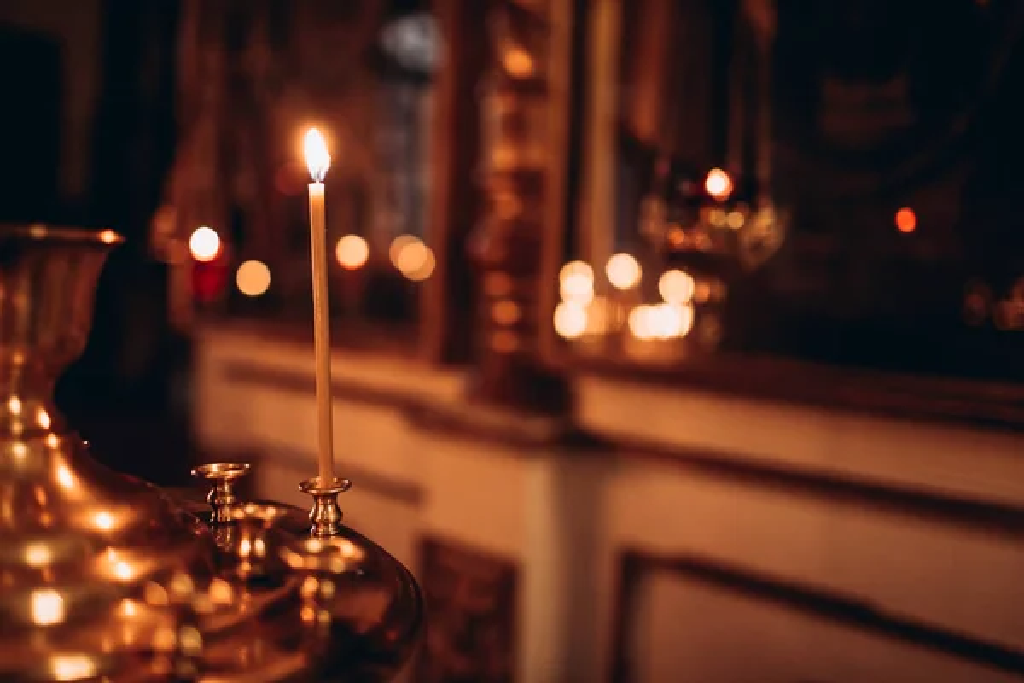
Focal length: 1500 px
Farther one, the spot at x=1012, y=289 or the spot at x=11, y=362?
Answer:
The spot at x=1012, y=289
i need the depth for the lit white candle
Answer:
Around 75.9 centimetres
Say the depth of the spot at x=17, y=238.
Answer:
Around 69.4 centimetres
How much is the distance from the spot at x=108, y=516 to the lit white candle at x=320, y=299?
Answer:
Around 14.8 centimetres
